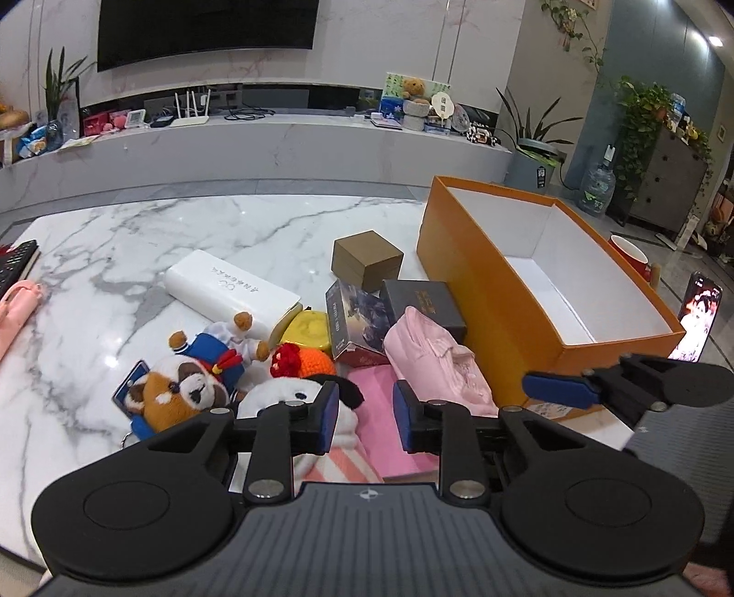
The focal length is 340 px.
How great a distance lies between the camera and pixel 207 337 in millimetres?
239

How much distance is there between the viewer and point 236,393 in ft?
0.83

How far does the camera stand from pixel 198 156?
55.21 inches

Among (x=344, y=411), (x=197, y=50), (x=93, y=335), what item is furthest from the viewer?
(x=197, y=50)

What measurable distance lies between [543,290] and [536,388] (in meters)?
0.32

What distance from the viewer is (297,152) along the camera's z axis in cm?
151.8

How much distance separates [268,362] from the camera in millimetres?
289

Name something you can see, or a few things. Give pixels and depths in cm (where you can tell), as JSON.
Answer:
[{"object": "small brown cube box", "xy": [367, 259], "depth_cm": 35.9}, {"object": "black-and-white plush", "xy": [293, 394]}, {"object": "marble tabletop", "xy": [192, 220], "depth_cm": 45.9}, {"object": "tilted picture box", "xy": [353, 321], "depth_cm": 28.6}, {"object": "open orange box", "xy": [482, 285], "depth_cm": 29.5}, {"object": "red cup", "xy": [631, 255], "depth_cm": 44.1}]

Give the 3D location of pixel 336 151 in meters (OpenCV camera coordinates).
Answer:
(-0.153, -0.758, 1.559)

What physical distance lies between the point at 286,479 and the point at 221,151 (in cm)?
170.8

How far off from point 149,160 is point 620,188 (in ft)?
10.32

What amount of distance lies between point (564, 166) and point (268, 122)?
2.07 meters

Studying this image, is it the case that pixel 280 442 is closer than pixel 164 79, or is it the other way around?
pixel 280 442

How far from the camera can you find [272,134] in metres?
1.43

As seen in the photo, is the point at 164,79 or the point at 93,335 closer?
the point at 93,335

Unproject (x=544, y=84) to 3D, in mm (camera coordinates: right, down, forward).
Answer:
(1128, -1410, 1630)

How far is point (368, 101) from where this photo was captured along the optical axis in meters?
1.66

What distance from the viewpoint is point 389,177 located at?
1709 millimetres
